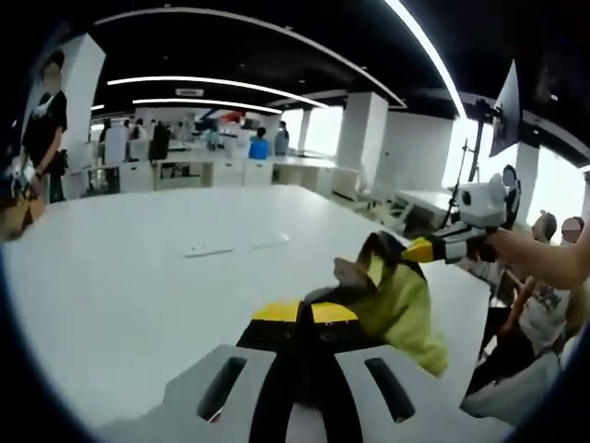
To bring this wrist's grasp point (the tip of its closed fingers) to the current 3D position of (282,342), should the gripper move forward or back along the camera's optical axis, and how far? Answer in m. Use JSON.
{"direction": "back", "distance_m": 0.057}

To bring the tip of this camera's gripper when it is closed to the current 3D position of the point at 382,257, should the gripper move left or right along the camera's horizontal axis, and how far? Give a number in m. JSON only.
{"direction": "right", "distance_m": 0.103}

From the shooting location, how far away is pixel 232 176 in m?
2.195

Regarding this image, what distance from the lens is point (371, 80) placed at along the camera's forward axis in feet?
10.605

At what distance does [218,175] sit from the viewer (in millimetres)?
2086

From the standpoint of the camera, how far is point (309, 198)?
1009 mm

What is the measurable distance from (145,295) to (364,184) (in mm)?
3679

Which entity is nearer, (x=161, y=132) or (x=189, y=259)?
(x=189, y=259)

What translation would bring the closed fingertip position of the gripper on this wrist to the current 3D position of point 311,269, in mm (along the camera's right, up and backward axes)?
(20, -69, -313)

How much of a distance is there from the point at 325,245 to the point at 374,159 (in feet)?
14.570

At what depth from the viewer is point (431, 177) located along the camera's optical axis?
3880 millimetres

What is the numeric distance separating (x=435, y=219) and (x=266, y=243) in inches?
98.47

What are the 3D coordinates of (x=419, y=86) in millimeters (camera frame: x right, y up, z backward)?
(2388, 2687, -2806)

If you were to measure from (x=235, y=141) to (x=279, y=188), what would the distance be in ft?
4.887

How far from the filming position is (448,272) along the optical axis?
0.488m

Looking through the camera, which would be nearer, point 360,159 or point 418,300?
point 418,300

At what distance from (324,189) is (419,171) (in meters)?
2.730

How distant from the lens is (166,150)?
1.670 metres

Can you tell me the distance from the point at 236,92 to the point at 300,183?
14.251 ft

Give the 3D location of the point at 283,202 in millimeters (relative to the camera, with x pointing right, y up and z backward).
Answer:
(-90, 68, -885)

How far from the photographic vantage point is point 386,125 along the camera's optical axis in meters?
4.624

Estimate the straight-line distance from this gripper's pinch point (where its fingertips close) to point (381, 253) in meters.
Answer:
0.152

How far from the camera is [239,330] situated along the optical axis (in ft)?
0.818

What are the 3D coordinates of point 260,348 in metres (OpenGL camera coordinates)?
(-0.017, -0.050, -0.062)

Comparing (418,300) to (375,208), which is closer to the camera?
(418,300)

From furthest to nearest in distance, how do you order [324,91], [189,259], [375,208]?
1. [324,91]
2. [375,208]
3. [189,259]

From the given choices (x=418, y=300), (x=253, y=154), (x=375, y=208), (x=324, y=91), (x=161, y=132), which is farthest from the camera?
(x=324, y=91)
